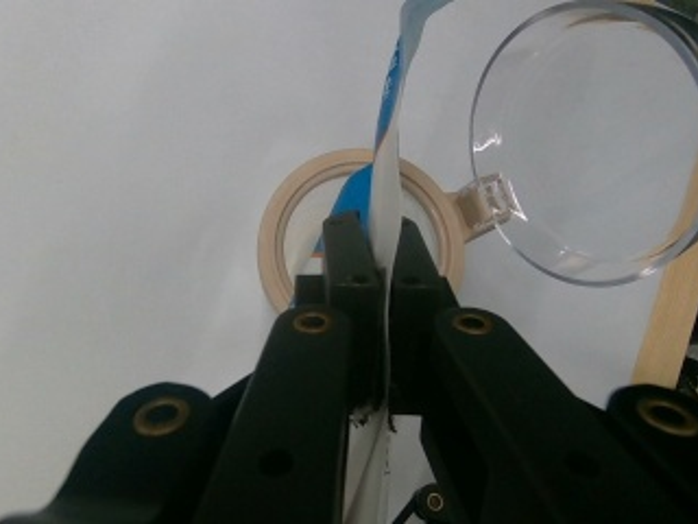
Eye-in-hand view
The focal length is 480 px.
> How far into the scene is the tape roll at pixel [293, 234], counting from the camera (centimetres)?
approx. 18.0 cm
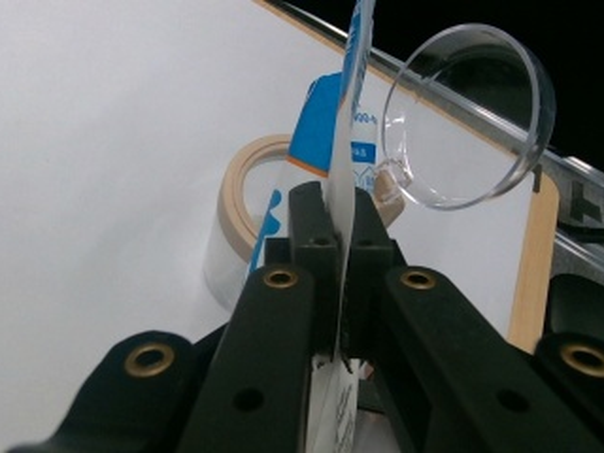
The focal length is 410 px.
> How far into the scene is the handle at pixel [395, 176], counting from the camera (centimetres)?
approx. 21.0 cm
